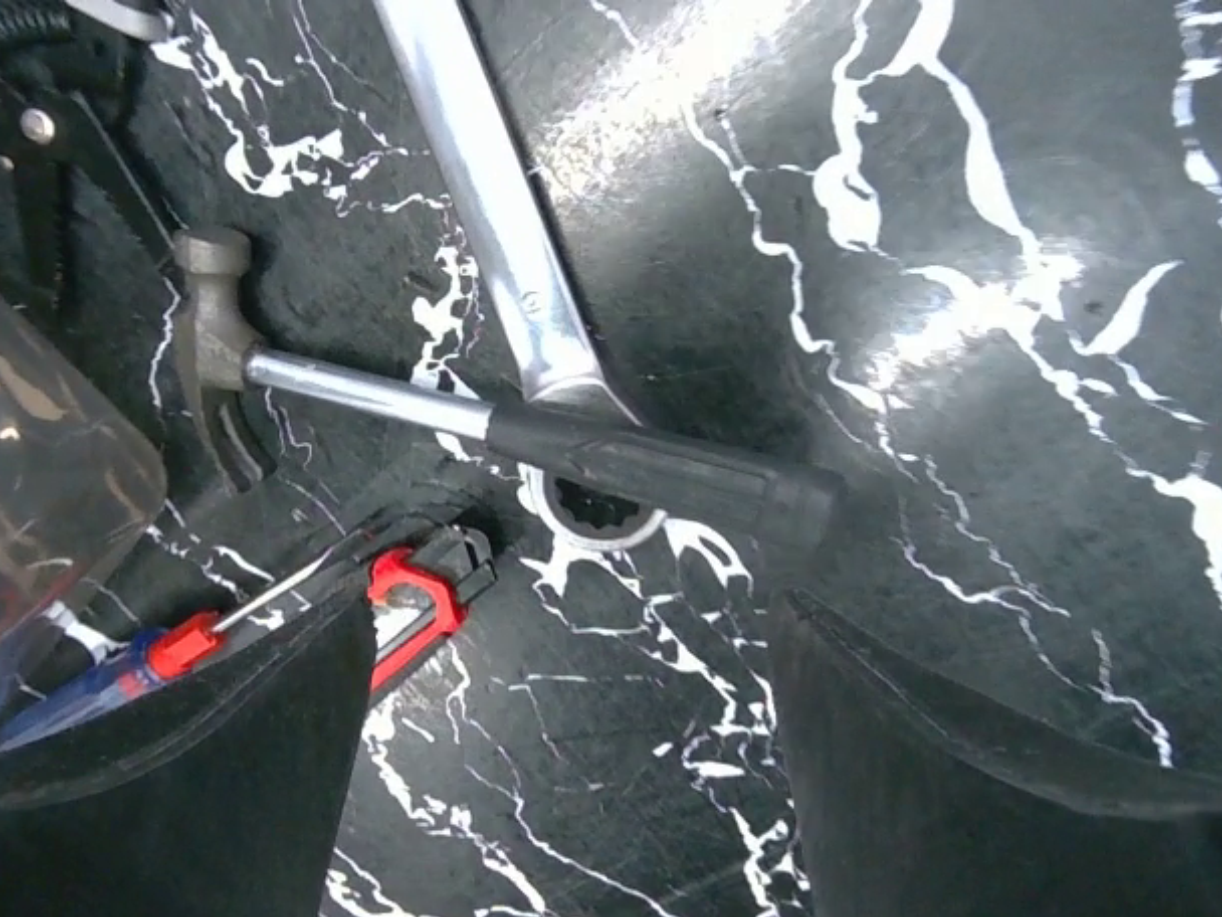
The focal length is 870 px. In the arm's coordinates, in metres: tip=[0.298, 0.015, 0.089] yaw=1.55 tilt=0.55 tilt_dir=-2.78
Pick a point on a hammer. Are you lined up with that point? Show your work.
Hammer: pixel (756, 497)
Spot straight below the gripper: (597, 477)
Error right in the image ≈ 0.037 m
Error up in the image ≈ 0.000 m
Image right, in the arm's axes = (cos(yaw), sin(yaw)) = (cos(1.55), sin(1.55)) = (0.021, 1.000)
Image up, in the arm's axes = (-sin(yaw), cos(yaw)) = (-1.000, 0.021)
Move = error right * image right + error up * image up = 0.037 * (0.021, 1.000) + 0.000 * (-1.000, 0.021) = (0.001, 0.037) m
New position = tip + move = (0.298, 0.015) + (0.001, 0.037) = (0.299, 0.052) m
Distance to move = sqrt(0.001^2 + 0.037^2) = 0.037 m
Lined up (within 0.02 m)? 0.037 >= 0.02, so no
